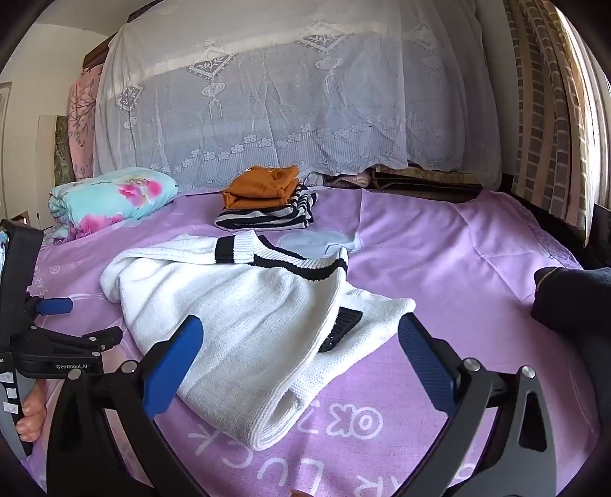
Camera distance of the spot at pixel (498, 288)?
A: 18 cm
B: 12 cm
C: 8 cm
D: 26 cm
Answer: D
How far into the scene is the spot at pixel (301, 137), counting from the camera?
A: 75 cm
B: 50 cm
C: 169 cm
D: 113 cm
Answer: A
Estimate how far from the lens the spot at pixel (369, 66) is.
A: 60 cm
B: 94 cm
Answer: A
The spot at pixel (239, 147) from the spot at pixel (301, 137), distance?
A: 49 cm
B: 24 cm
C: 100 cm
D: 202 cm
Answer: B
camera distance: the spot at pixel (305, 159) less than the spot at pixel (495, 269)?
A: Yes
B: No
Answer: B
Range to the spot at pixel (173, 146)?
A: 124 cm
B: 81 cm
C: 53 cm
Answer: B
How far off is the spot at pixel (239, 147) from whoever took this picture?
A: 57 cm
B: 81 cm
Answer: B
